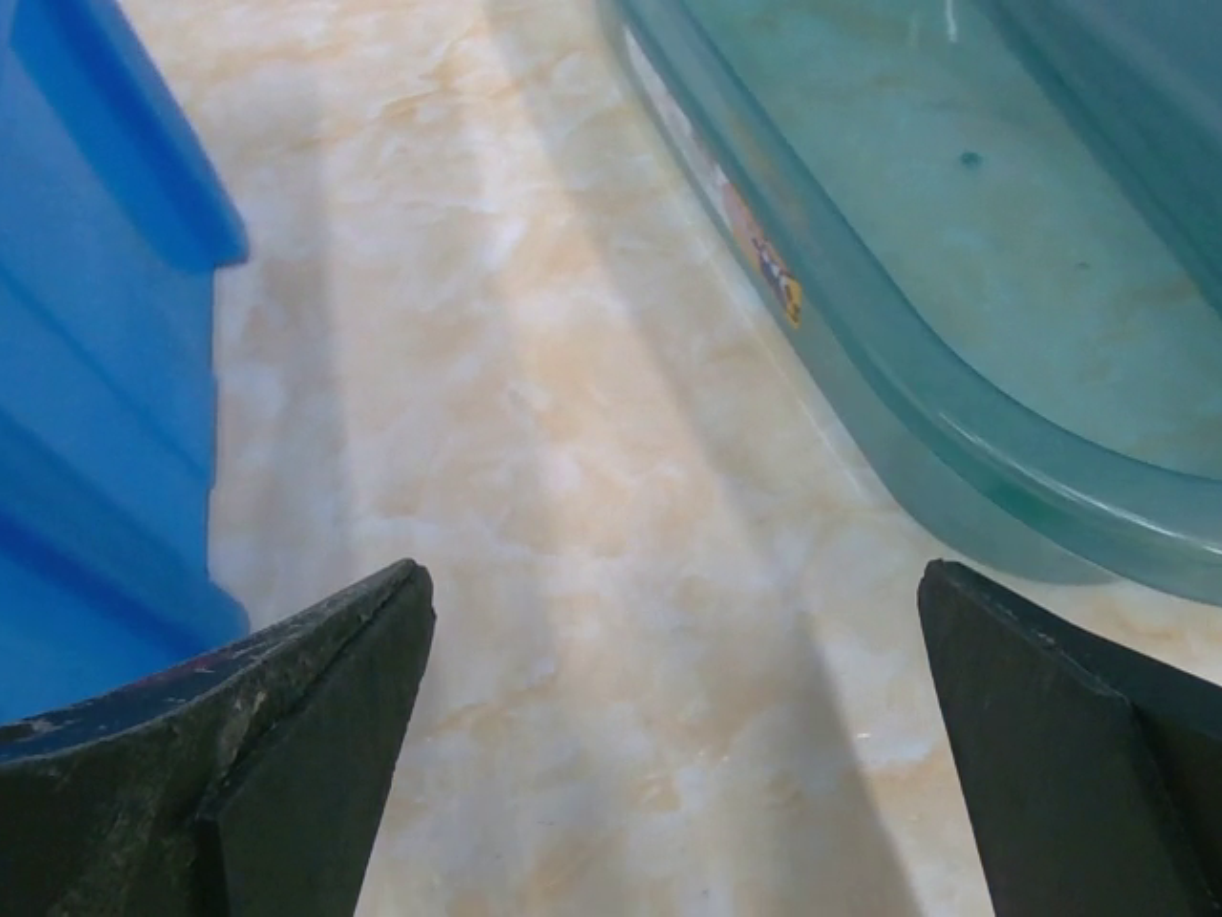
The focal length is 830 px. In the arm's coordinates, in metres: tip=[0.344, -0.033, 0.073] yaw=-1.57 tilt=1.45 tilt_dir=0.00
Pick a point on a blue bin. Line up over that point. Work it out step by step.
Blue bin: pixel (63, 214)
Going straight down, the gripper lands at: (683, 686)
Offset right in the picture ≈ -0.131 m
Offset up in the picture ≈ 0.074 m
Picture right, in the arm's axes = (cos(yaw), sin(yaw)) = (cos(-1.57), sin(-1.57)) = (0.001, -1.000)
Picture up, in the arm's axes = (-sin(yaw), cos(yaw)) = (1.000, 0.001)
Move = offset right · picture right + offset up · picture up = -0.131 · (0.001, -1.000) + 0.074 · (1.000, 0.001) = (0.074, 0.131) m
New position = tip + move = (0.344, -0.033) + (0.074, 0.131) = (0.418, 0.098) m
Distance to move = √(0.074² + 0.131²) = 0.150 m
Lined up already (within 0.02 m)? 0.150 ≥ 0.02, so no
